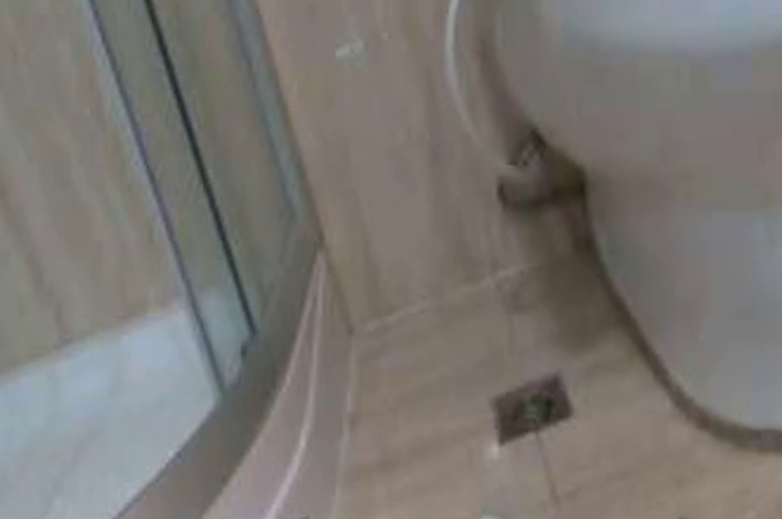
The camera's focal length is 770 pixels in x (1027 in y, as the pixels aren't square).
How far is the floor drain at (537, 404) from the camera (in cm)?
100.7
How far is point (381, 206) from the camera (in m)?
1.312
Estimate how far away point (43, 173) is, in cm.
124.3
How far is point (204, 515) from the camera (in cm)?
78.2
